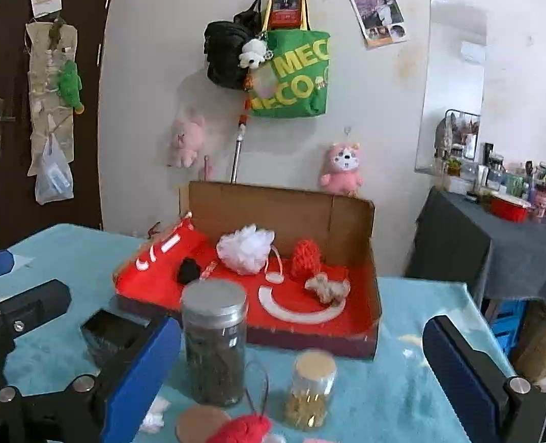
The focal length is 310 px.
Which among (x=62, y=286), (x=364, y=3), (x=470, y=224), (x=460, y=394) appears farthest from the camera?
(x=364, y=3)

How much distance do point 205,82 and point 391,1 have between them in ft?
3.175

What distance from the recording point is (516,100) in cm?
108.9

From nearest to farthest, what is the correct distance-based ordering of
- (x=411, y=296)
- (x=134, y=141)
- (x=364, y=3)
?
(x=411, y=296), (x=364, y=3), (x=134, y=141)

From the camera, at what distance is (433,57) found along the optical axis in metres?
1.144

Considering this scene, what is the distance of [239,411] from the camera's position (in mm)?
275

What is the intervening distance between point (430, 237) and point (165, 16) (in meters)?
1.716

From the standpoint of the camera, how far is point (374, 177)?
138.4 cm

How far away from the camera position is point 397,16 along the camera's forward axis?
1.123 metres

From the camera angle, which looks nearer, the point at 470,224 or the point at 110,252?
the point at 110,252

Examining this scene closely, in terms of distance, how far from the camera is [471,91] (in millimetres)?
1146

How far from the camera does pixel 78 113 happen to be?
1.385 meters

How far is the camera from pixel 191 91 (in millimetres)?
1447

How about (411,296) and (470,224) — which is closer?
(411,296)

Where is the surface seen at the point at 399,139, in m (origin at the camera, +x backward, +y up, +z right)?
(-1.302, 0.377, 0.565)

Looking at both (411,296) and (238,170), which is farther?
(238,170)

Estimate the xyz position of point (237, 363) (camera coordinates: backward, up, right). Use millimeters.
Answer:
(-267, -130, -35)

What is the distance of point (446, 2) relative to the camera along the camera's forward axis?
103.5 cm

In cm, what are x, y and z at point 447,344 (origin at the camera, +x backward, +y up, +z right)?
(-8.3, -3.9, 5.5)

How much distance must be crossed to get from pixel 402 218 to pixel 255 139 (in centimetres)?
79.7

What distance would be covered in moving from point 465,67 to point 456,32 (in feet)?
0.595

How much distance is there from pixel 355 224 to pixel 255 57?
0.877m

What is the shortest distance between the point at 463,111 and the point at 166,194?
1.561m
